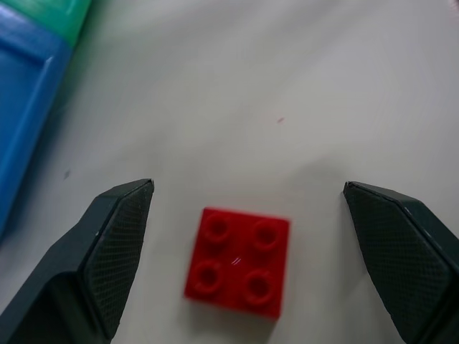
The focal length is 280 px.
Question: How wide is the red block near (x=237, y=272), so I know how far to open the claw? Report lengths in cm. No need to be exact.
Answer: Best guess: 3 cm.

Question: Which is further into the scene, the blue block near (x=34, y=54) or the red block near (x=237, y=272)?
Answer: The blue block, it's more distant.

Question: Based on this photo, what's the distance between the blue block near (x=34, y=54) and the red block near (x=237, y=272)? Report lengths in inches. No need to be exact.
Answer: 5 in

